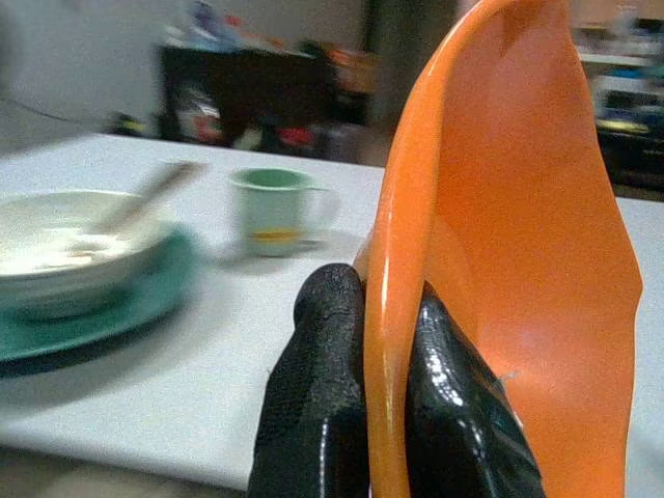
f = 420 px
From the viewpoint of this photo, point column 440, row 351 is 6.0 cm away.
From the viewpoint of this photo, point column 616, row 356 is 17.4 cm away.
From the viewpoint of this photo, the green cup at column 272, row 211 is 41.2 cm away.
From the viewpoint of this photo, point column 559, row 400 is 17.4 cm away.
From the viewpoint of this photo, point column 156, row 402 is 25.9 cm away.
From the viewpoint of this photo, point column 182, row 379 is 27.8 cm away.
